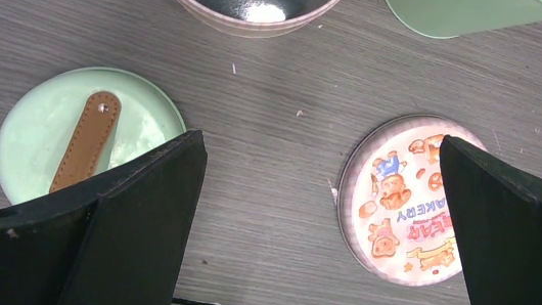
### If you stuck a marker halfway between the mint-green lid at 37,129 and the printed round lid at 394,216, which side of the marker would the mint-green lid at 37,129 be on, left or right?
Left

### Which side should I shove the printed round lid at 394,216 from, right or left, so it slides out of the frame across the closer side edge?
Left

